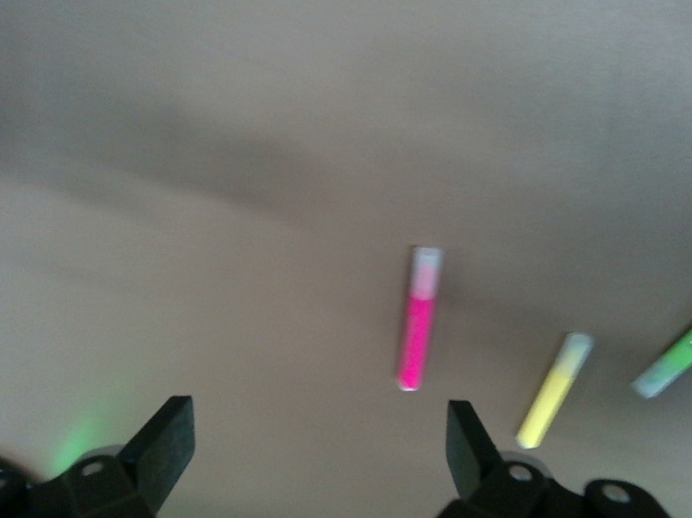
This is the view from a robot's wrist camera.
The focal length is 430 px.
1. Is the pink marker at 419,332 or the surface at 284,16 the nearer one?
the surface at 284,16
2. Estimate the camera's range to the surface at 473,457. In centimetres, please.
11.6 cm
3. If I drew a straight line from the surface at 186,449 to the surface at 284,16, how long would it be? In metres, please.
0.202 m
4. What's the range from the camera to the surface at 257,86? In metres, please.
0.238 m
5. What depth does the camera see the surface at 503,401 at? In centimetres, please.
36.7 cm
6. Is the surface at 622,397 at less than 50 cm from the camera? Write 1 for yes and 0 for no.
1
